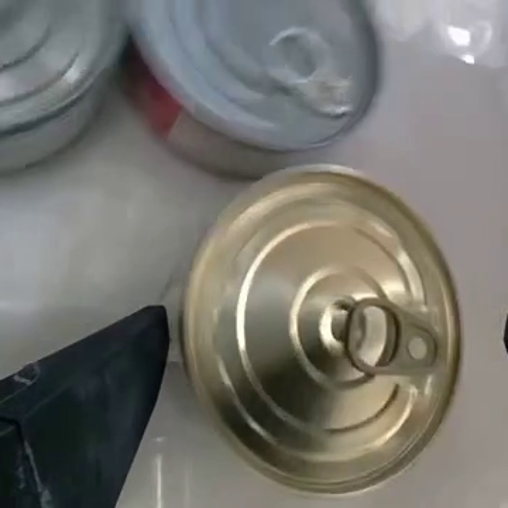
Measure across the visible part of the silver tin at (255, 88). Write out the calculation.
Physical span ≈ 7.9 cm
Endpoints: (133, 88), (376, 88)
Span in the image = 376 − 133 = 243 px
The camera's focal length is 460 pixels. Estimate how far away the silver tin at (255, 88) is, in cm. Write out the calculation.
Distance from the camera = focal length × physical span / span in the image = 460 × 7.9 / 243 = 15.0 cm
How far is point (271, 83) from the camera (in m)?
0.14
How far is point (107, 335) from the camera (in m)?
0.09
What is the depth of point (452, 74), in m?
0.24
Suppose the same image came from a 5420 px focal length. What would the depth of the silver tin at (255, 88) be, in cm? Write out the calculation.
Distance from the camera = focal length × physical span / span in the image = 5420 × 7.9 / 243 = 176.2 cm
